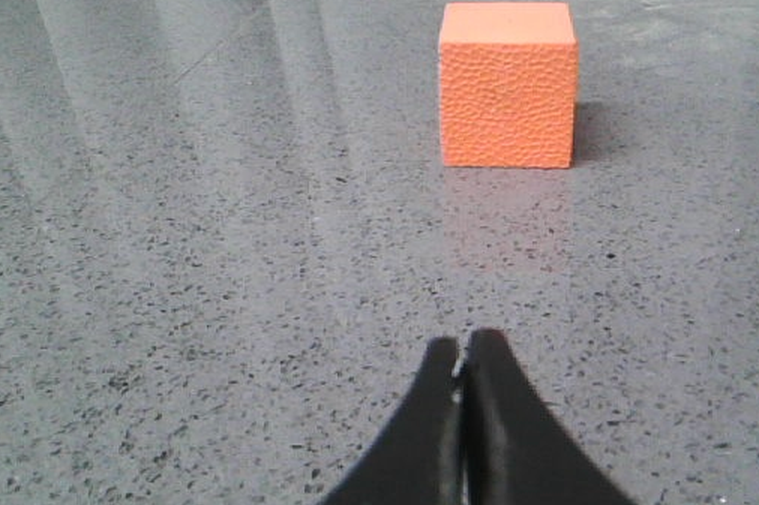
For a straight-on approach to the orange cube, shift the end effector 1.5 cm right and 0.1 cm up.
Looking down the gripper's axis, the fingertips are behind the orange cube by 21.6 cm.
